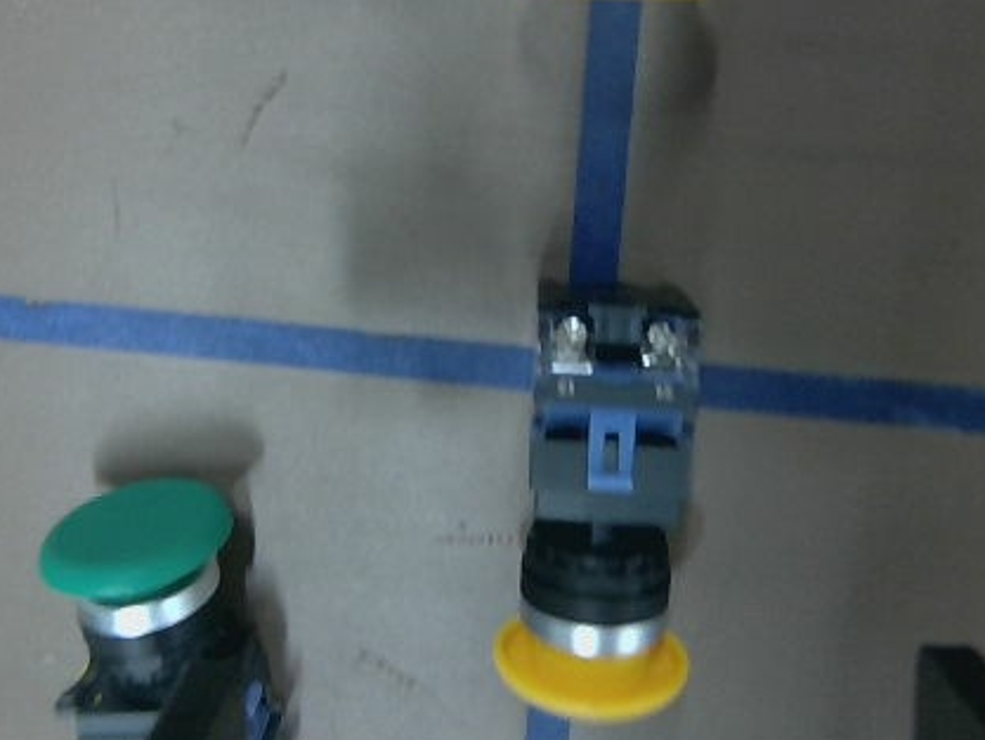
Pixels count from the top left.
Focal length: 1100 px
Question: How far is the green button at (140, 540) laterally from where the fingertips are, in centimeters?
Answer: 8.2 to the left

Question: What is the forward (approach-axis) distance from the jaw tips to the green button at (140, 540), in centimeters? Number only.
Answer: 5.9

